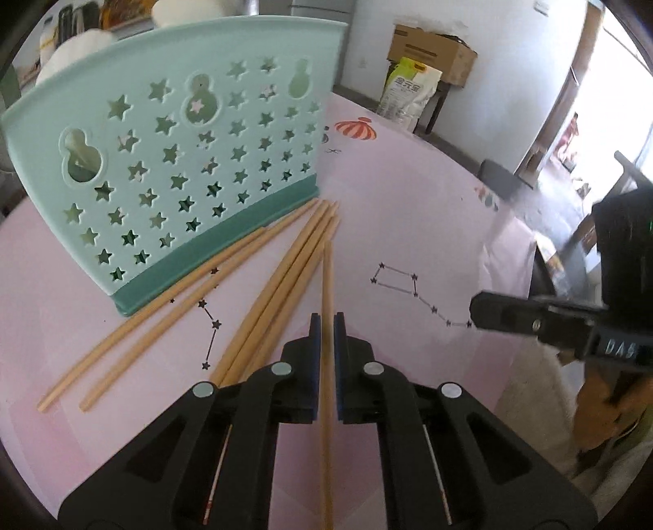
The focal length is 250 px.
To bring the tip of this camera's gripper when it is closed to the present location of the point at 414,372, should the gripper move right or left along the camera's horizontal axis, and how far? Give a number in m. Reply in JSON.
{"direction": "right", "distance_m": 0.052}

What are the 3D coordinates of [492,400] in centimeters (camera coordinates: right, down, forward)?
(11.4, 9.8, 12.5)

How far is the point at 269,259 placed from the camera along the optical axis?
16.9 centimetres

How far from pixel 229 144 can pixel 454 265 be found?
0.19 meters

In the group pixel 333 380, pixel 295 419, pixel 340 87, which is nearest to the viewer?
pixel 295 419

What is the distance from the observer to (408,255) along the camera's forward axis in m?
0.19

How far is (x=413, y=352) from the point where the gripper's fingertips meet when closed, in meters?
0.06

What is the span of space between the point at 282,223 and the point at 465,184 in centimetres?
23.9

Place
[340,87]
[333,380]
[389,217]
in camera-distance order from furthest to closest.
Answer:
[340,87] → [389,217] → [333,380]

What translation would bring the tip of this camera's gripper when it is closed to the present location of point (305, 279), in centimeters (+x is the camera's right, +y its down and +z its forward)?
(-1.5, -2.2, 3.3)

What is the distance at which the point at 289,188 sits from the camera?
0.18 m

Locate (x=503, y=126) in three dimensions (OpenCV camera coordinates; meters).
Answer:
(1.157, -0.876, 1.185)

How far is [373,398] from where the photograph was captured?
71 mm

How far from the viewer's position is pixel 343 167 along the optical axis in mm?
249

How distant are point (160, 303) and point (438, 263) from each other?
20.6 centimetres

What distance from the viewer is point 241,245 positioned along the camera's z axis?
0.555 feet

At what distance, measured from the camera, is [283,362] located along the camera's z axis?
8.3cm

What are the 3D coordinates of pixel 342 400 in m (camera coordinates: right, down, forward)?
(0.005, 0.045, 0.072)

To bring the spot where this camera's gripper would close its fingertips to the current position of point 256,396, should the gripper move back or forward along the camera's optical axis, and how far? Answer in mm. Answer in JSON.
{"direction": "back", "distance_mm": 65}

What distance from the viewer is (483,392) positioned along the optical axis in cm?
12.9

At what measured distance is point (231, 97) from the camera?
96 millimetres

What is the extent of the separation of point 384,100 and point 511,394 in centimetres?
150.1

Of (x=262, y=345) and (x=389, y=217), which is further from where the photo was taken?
(x=389, y=217)

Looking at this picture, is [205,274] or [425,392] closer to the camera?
[425,392]

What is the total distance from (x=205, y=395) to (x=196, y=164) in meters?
0.11

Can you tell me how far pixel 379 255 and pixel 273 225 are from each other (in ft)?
0.27

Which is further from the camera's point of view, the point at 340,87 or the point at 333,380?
the point at 340,87
